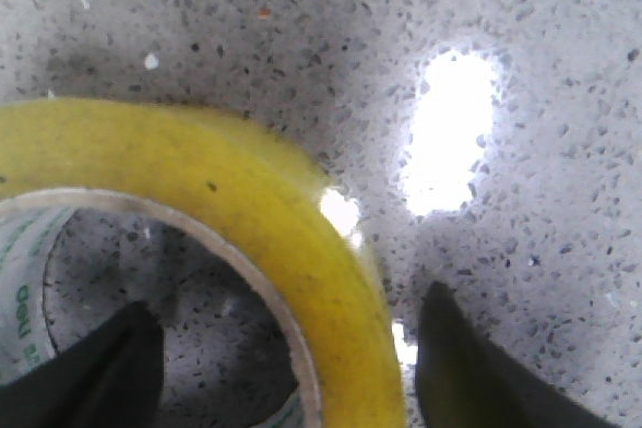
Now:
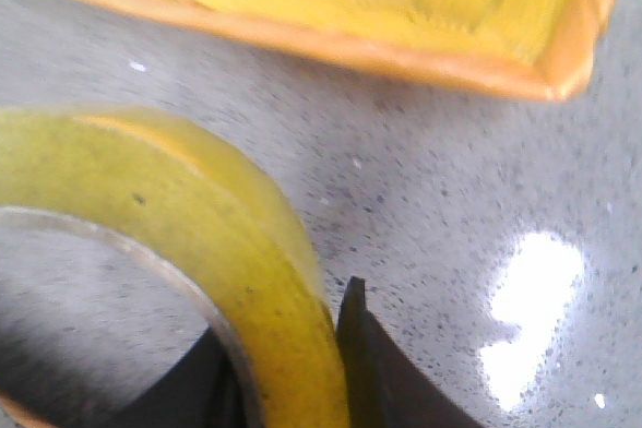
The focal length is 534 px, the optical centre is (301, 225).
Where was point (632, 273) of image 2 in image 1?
[626, 68]
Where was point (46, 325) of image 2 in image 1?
out of view
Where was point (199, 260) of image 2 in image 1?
moved
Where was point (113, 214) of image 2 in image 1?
moved
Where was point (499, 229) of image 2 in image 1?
[377, 57]
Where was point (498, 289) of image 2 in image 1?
[402, 169]
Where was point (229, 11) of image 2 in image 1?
out of view
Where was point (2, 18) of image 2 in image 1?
out of view
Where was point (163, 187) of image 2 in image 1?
moved
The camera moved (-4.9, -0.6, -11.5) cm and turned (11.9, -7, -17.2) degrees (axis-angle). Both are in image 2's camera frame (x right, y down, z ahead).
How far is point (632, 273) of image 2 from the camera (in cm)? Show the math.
Match in image 1: (626, 68)
Lens distortion: small
With the camera's turn undone = (626, 68) rotated by (-11.9, 7, 17.2) degrees = (733, 292)
Parallax in x = 733 - 632 = 101 px
Pixels from centre = 733 - 301 = 432 px
Depth = (focal length * move right - pixels from centre * move ahead) / parallax = (534 * (-4.9) - 432 * (-11.5)) / 101 = (-2616.6 - (-4968)) / 101 = 2351.4 / 101 = 23.3 cm
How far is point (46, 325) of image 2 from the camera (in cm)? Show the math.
Match in image 1: out of view, so can't triangulate
Estimated depth ≈ 29.7 cm
